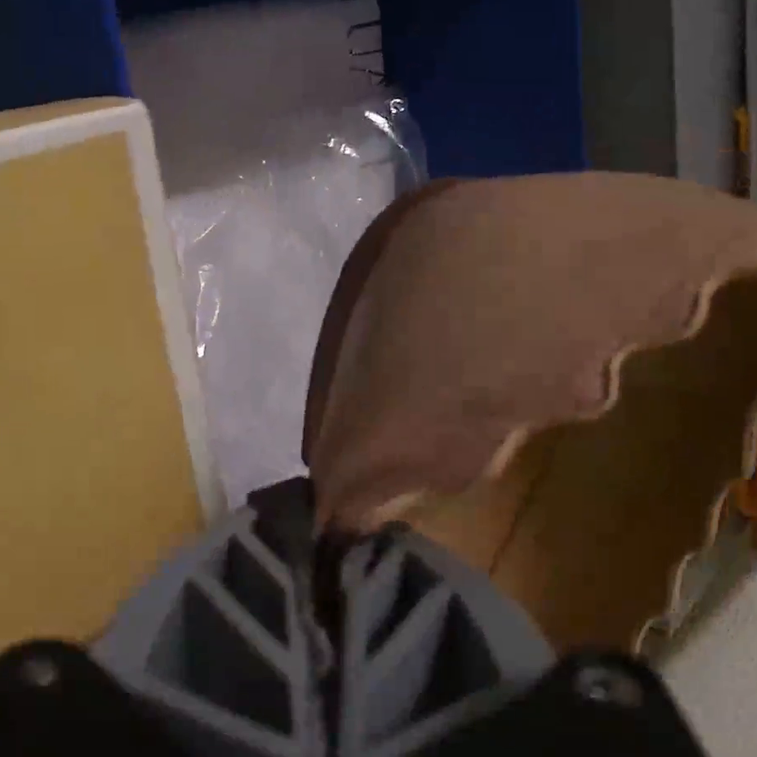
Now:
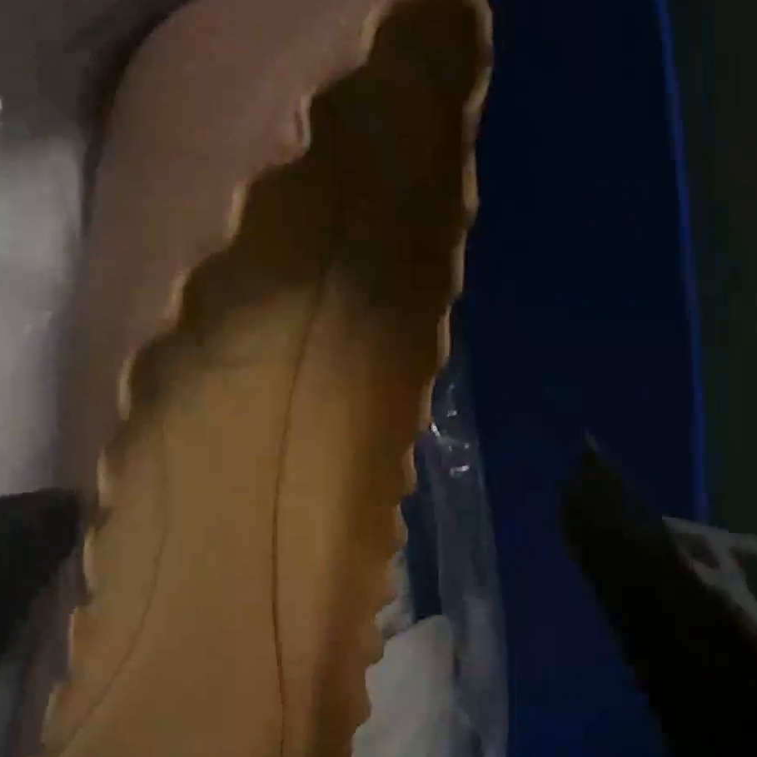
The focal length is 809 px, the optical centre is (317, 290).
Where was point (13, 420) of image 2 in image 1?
[250, 336]
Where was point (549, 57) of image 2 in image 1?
[526, 145]
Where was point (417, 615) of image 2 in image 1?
hidden
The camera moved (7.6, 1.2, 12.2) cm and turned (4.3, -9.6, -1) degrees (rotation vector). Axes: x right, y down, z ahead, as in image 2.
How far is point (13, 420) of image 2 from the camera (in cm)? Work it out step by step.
In image 1: (250, 336)
Lens distortion: small
Corrected for the turn = (250, 336) rotated by (-4.3, 9.6, 1) degrees = (385, 397)
Parallax in x = 385 − 13 = 372 px
Pixels from centre = 385 − 317 = 68 px
Depth = (focal length × move right − pixels from centre × move ahead) ÷ parallax = (809 × 7.6 − 68 × 12.2) ÷ 372 = (6148.4 − 829.6) ÷ 372 = 5318.8 ÷ 372 = 14.3 cm
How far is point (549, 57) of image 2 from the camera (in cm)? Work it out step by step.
In image 1: (526, 145)
Lens distortion: small
Corrected for the turn = (526, 145) rotated by (-4.3, 9.6, 1) degrees = (678, 205)
Parallax in y = 205 − 57 = 148 px
Pixels from centre = 205 − 290 = -85 px
Depth = (focal length × move down − pixels from centre × move ahead) ÷ parallax = (809 × 1.2 − (-85) × 12.2) ÷ 148 = (970.8 − (-1037)) ÷ 148 = 2007.8 ÷ 148 = 13.6 cm
